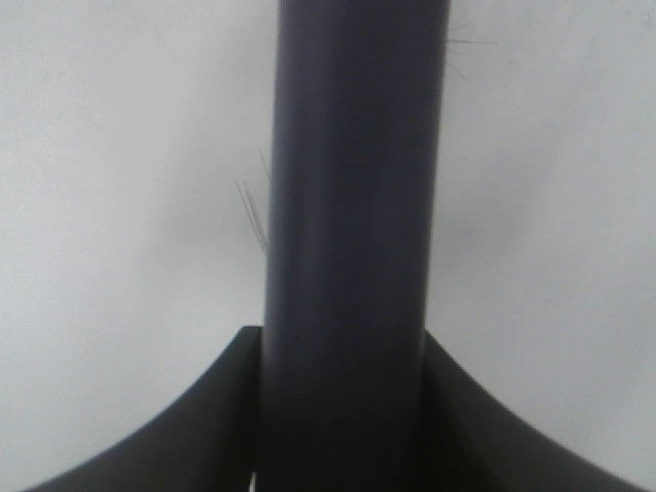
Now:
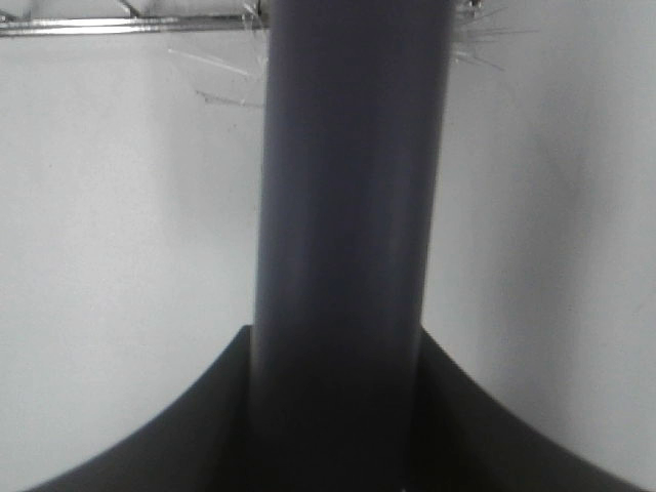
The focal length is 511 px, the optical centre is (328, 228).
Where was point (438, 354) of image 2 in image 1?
on the gripper
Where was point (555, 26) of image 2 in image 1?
out of view
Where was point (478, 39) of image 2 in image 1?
out of view
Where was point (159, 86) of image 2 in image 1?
out of view
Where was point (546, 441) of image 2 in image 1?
on the gripper
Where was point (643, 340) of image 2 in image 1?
out of view
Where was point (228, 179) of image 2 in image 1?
[512, 18]
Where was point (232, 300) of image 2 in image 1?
[466, 121]
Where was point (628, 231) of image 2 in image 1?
out of view
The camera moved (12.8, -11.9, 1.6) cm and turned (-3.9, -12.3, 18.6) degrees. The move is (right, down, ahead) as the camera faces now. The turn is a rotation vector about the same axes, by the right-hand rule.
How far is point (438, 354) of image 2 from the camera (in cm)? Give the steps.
In image 1: it moves with the camera, so can't triangulate
Depth: about 10.1 cm
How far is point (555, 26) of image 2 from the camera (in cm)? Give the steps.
In image 1: out of view, so can't triangulate
Depth: about 18.6 cm
